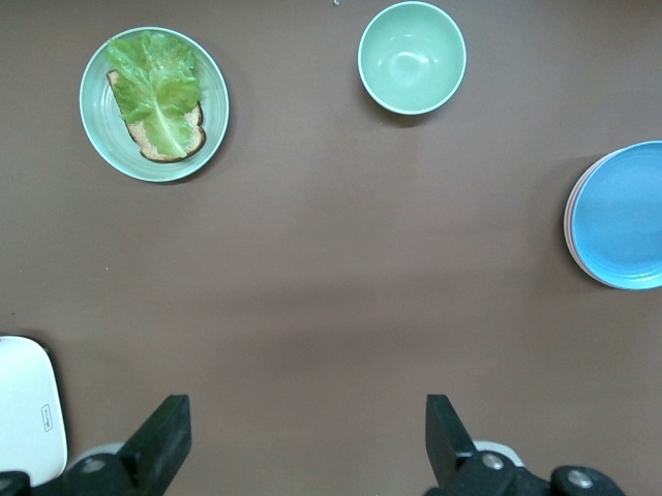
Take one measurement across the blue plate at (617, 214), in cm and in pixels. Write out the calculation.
Real span ≈ 18.3 cm
Edge pixels: (615, 152), (615, 286)
Apparent span = 286 - 152 = 134 px
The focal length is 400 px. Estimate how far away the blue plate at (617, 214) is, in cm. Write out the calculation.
Distance = focal length × real span / apparent span = 400 × 18.3 / 134 = 54.6 cm
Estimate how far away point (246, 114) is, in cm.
55.3
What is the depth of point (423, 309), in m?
0.585
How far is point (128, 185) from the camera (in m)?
0.567
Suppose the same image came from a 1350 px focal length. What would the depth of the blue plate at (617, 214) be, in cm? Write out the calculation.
Distance = focal length × real span / apparent span = 1350 × 18.3 / 134 = 184.4 cm
